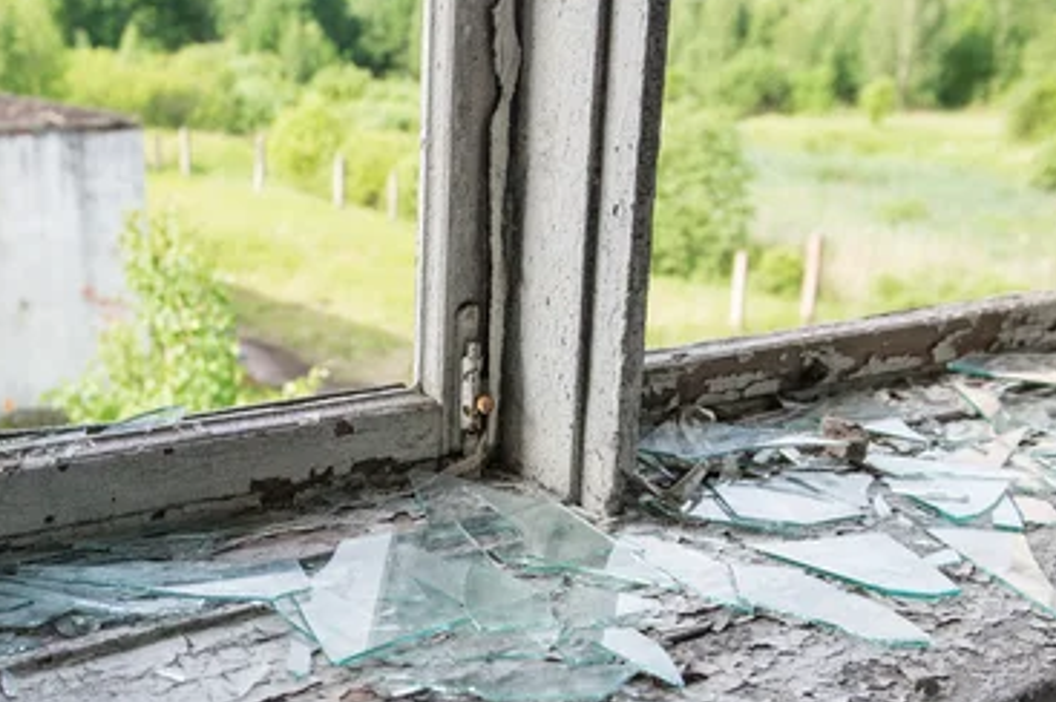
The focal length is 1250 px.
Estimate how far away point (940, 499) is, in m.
1.299
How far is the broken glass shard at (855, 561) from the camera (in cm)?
113.8
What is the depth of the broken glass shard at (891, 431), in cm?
148.5
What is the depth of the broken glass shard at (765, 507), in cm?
125.9
